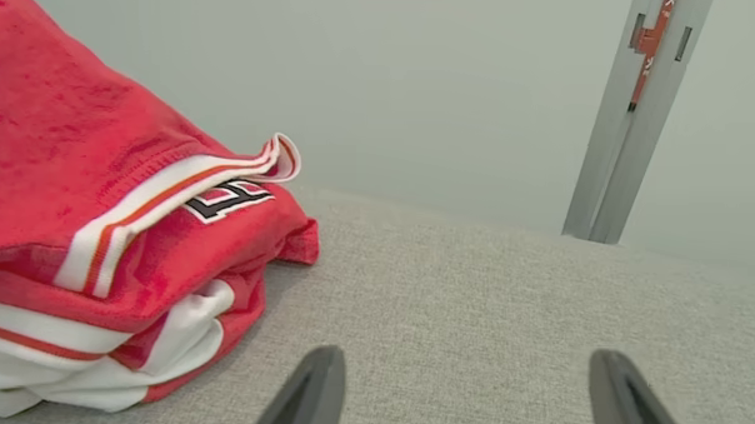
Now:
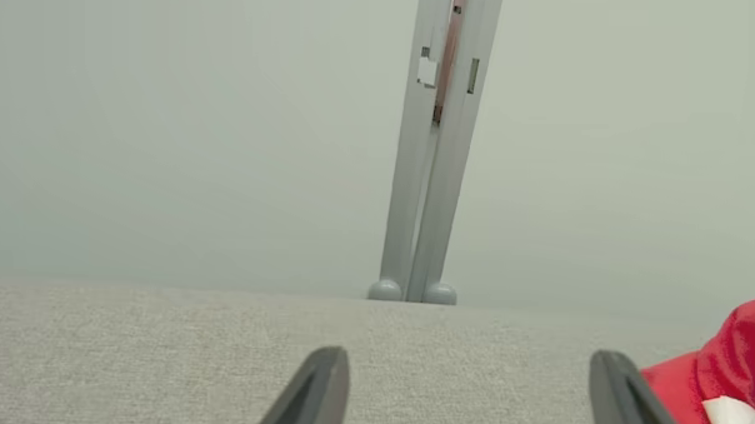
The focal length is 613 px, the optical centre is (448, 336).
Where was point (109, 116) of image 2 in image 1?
[352, 63]
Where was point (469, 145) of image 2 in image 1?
[668, 111]
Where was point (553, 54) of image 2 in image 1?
out of view
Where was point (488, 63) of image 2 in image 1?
[699, 32]
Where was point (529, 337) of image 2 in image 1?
[720, 282]
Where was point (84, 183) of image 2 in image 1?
[322, 120]
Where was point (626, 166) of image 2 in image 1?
out of view
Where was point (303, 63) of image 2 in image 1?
[525, 23]
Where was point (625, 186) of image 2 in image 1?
out of view
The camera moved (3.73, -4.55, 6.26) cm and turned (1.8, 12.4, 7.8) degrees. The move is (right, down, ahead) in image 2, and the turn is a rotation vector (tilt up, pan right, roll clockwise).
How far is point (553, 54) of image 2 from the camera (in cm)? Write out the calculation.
Match in image 1: out of view, so can't triangulate
Estimated depth ~ 64.1 cm
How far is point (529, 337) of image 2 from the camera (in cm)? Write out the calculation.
Match in image 1: (720, 282)
Lens distortion: small
Without the rotation = (720, 282) rotated by (-1.8, -12.4, -7.8) degrees = (565, 279)
Parallax in y = 279 - 337 = -58 px
Pixels from centre = 279 - 336 = -57 px
Depth = (focal length * move down - pixels from centre * move ahead) / parallax = (613 * (-4.55) - (-57) * 6.26) / (-58) = (-2789.15 - (-356.82)) / (-58) = -2432.33 / (-58) = 41.9 cm
